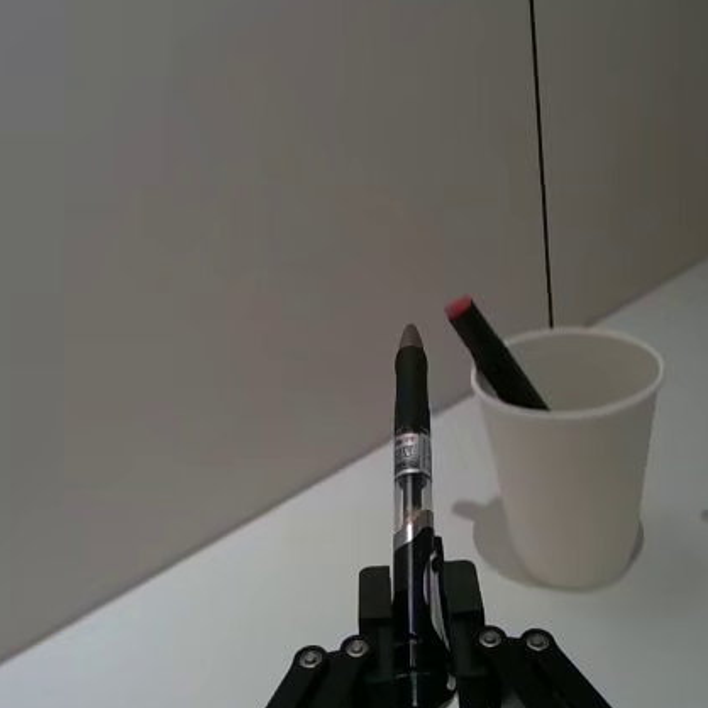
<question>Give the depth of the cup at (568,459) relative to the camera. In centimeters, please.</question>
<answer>29.1 centimeters</answer>
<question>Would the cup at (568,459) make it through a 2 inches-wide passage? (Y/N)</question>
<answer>N</answer>
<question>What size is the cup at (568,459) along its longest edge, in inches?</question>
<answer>5.1 inches</answer>
